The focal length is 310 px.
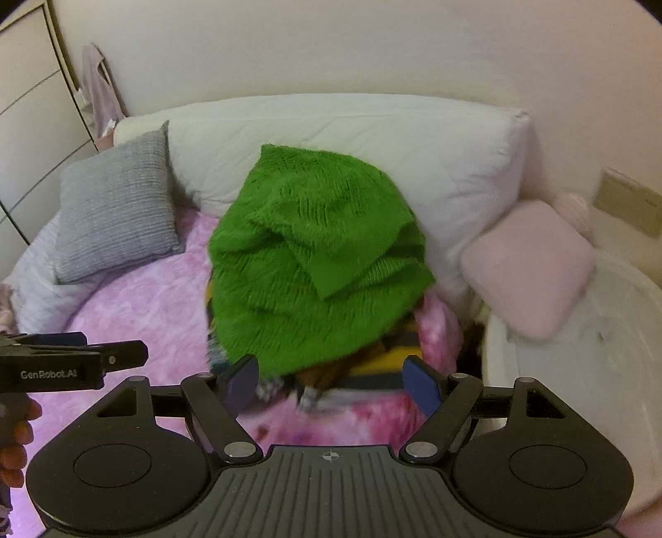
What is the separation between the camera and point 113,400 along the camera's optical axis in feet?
0.22

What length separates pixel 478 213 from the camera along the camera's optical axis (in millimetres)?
409

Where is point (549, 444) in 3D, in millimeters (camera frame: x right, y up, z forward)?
(49, -36, 49)

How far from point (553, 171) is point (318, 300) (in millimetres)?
479

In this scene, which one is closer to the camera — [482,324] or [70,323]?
[482,324]

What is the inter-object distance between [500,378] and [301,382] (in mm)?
277

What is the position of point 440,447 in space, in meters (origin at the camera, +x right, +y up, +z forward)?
(0.024, -0.036, 0.057)

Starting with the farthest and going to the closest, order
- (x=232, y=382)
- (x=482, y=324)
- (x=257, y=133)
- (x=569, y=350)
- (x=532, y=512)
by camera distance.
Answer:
(x=257, y=133), (x=482, y=324), (x=569, y=350), (x=232, y=382), (x=532, y=512)

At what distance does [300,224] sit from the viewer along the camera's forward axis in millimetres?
390

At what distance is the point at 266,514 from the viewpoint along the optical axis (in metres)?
0.04

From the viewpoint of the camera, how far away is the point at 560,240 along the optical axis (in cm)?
38.4

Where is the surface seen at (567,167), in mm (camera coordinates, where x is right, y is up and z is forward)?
(423, 210, 398)

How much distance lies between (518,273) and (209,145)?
731mm

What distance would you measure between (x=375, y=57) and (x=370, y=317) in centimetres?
48.3

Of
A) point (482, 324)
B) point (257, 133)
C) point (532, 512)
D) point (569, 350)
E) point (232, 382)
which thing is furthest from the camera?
point (257, 133)

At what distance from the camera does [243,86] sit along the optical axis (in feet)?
2.20

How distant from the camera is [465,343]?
0.53m

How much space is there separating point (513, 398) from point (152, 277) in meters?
0.81

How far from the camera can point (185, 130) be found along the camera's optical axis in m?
0.71

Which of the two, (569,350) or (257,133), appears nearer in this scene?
(569,350)

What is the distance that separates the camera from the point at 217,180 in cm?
70.3

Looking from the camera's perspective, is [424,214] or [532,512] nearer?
[532,512]

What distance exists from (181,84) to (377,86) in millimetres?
698
